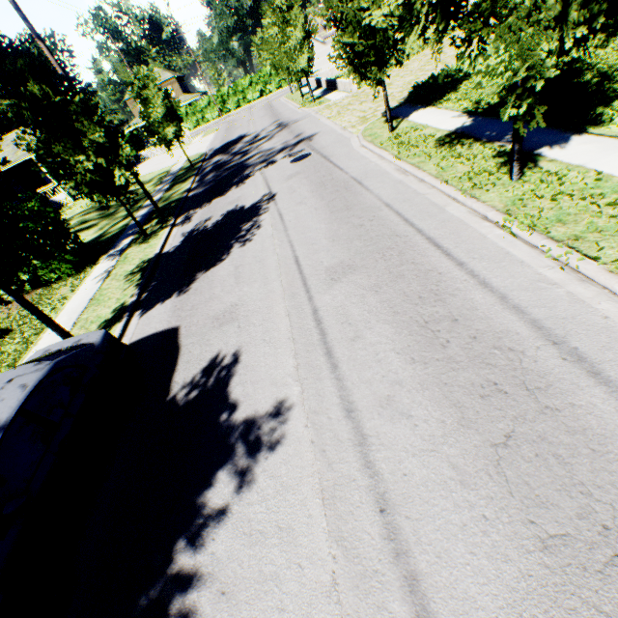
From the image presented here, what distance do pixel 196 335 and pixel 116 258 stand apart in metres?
8.63

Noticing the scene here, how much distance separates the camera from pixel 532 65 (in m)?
4.42

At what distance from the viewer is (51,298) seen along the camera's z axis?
1203 cm

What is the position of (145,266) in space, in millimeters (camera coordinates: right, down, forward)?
(-5740, -1507, 10836)

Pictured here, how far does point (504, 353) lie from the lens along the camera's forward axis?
3959 mm

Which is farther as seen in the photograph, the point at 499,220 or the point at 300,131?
the point at 300,131

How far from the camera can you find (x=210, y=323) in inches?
271

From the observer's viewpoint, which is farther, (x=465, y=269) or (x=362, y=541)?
(x=465, y=269)

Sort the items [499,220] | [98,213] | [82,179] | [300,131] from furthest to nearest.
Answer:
1. [98,213]
2. [300,131]
3. [82,179]
4. [499,220]

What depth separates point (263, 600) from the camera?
298 centimetres

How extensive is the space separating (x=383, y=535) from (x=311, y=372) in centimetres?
230

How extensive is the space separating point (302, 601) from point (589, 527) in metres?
2.58

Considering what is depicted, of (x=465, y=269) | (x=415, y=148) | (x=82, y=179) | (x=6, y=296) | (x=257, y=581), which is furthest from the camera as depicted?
(x=6, y=296)

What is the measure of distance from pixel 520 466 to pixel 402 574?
4.99 feet

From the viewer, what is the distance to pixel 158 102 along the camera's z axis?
64.4 feet

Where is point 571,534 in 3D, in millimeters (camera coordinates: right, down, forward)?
(2196, 1888, 2588)

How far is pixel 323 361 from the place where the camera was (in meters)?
4.92

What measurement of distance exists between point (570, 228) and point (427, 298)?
2.55m

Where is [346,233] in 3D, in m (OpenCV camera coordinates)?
(0.93, -1.89, 7.72)

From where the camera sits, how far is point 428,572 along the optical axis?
272 cm

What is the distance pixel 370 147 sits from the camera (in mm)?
11766

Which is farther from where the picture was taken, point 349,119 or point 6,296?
point 349,119

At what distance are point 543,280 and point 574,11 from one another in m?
3.64
